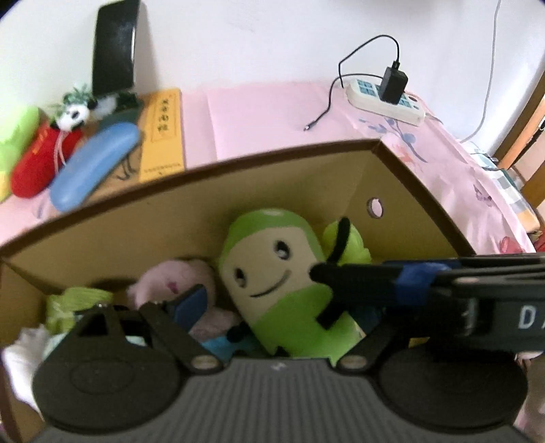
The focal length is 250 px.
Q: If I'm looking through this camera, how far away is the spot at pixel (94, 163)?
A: around 8.9 inches
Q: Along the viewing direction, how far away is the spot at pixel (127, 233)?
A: around 5.6 inches
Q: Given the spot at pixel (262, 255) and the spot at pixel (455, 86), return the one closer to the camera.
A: the spot at pixel (262, 255)
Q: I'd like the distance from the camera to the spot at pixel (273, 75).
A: around 16.8 inches
